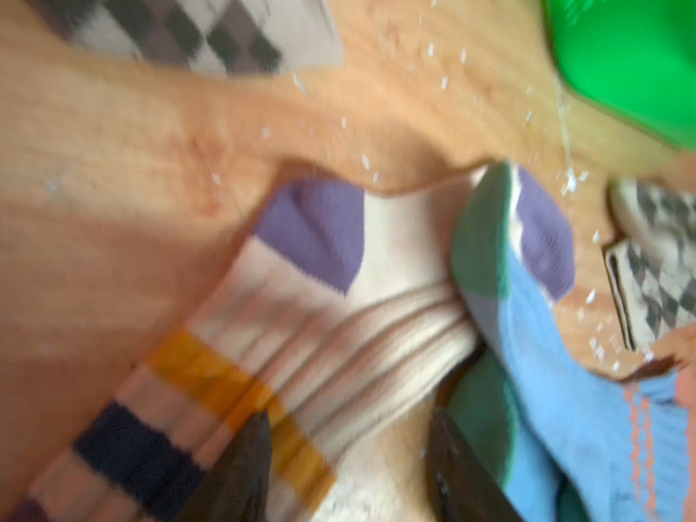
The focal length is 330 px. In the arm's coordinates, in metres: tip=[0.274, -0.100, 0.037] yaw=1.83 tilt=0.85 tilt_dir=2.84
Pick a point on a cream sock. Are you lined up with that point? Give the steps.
Cream sock: pixel (398, 261)
Going straight down, the gripper lands at: (318, 414)
Gap right in the image: about 0.034 m
Gap up in the image: about 0.050 m
Image right, in the arm's axes = (cos(yaw), sin(yaw)) = (cos(1.83), sin(1.83)) = (-0.256, 0.967)
Image up, in the arm's axes = (-sin(yaw), cos(yaw)) = (-0.967, -0.256)
Move = gap right * image right + gap up * image up = 0.034 * (-0.256, 0.967) + 0.050 * (-0.967, -0.256) = (-0.057, 0.020) m
Goal = tip + move = (0.274, -0.100) + (-0.057, 0.020) = (0.217, -0.080) m
Distance to move = sqrt((-0.057)^2 + 0.020^2) = 0.060 m
Lined up (within 0.02 m)? 0.060 >= 0.02, so no
